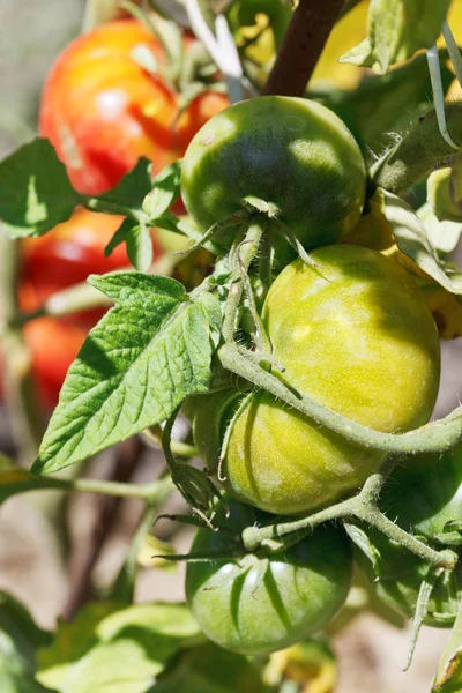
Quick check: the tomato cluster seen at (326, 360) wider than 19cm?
Nope.

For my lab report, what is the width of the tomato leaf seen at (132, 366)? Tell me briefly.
Edge to edge, the tomato leaf seen at (132, 366) spans 3.7cm.

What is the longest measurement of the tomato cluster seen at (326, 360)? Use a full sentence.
The longest side of the tomato cluster seen at (326, 360) is approximately 17.6cm.

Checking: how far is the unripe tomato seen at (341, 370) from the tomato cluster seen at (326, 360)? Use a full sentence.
A string stretched from the unripe tomato seen at (341, 370) to the tomato cluster seen at (326, 360) would measure 0.6cm.

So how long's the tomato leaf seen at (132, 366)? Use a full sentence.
The longest measurement of the tomato leaf seen at (132, 366) is around 7.5cm.

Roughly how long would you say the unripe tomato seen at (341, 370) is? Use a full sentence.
Based on the photo, the length of the unripe tomato seen at (341, 370) is estimated at 9.1cm.

